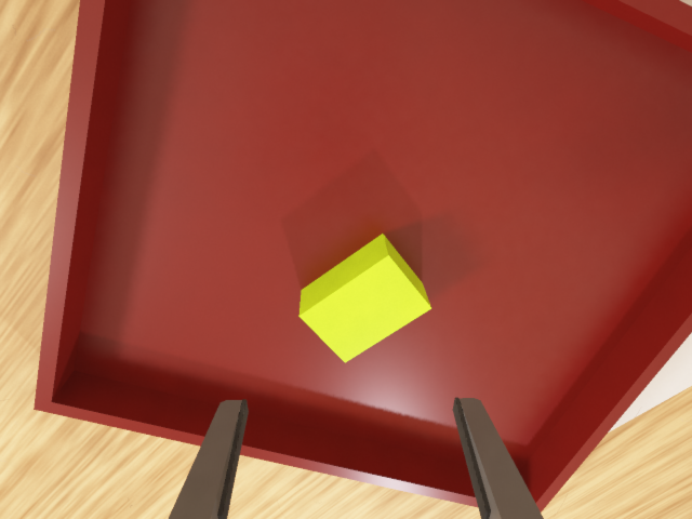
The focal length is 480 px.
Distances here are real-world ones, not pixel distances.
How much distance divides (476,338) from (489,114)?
0.395ft

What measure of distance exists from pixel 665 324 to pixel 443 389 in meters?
0.119

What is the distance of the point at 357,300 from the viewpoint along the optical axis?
0.720 feet

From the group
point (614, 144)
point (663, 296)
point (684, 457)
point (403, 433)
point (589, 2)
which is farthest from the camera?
point (684, 457)

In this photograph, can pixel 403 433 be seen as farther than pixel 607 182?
Yes

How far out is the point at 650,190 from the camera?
22.6cm

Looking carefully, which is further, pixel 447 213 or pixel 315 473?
pixel 315 473

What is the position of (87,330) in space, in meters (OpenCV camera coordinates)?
(-0.135, 0.037, 0.249)

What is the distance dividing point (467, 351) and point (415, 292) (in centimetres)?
6.9

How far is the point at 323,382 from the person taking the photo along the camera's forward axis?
0.271 metres

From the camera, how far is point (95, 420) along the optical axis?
0.805 feet

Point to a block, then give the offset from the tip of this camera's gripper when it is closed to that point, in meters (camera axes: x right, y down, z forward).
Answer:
[363, 300], offset (0.007, -0.026, 0.073)

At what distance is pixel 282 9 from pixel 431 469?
262 mm

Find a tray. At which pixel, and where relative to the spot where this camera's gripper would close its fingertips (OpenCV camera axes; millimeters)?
(344, 152), offset (-2, -92, 65)

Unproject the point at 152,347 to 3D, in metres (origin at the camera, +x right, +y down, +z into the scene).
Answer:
(-0.103, 0.047, 0.256)

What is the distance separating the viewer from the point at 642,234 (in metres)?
0.236

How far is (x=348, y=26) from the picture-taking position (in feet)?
0.620

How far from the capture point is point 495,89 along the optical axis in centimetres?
20.2

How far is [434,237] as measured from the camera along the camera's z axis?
23.3 cm
